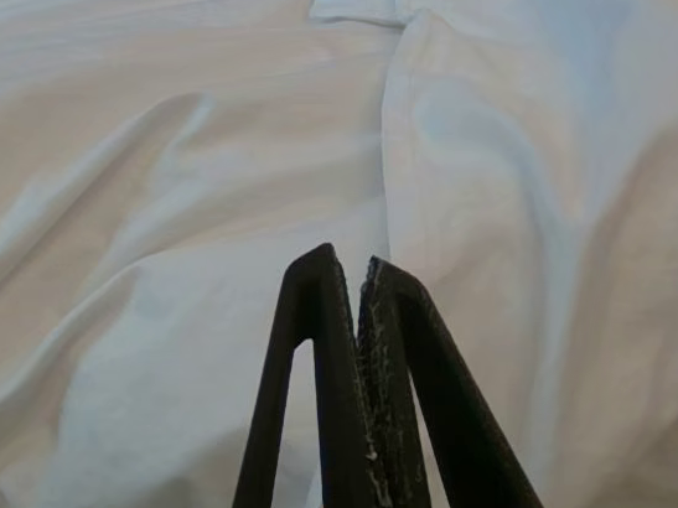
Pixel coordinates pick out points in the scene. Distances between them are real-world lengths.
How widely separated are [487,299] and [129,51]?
188mm

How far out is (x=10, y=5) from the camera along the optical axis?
437 millimetres

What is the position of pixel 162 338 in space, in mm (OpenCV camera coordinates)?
(-62, 30, 280)

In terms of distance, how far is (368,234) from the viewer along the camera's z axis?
28.5cm

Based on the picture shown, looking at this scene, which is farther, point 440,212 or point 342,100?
point 342,100

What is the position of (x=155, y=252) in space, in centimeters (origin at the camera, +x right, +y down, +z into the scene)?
(-6.9, 0.0, 30.0)

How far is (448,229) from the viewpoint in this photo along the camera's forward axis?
0.904 feet

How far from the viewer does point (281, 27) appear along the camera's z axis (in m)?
0.401

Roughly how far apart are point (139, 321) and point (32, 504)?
0.079 m

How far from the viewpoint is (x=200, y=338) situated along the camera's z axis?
0.906 feet

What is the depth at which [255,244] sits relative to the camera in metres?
0.293

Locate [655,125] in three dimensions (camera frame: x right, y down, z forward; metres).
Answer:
(0.111, -0.045, 0.293)

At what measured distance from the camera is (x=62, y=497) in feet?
0.919

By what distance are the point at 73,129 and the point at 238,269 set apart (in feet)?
0.299

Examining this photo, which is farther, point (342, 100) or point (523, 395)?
point (342, 100)

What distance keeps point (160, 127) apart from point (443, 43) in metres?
0.127

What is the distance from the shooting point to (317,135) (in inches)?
12.75

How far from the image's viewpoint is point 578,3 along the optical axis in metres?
0.377

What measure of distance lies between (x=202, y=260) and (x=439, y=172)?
0.091 meters

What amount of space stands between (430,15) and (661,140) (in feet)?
0.419
